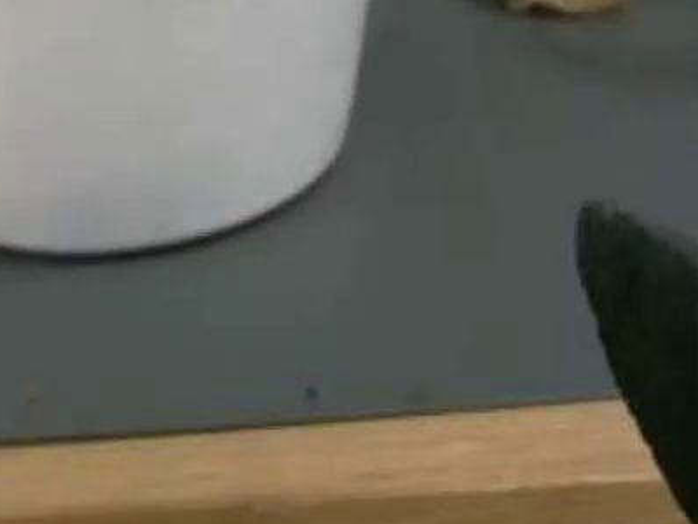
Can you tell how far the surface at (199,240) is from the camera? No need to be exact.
approx. 11 inches
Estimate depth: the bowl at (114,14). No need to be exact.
approx. 9 inches
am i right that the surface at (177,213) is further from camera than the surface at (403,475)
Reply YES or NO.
YES
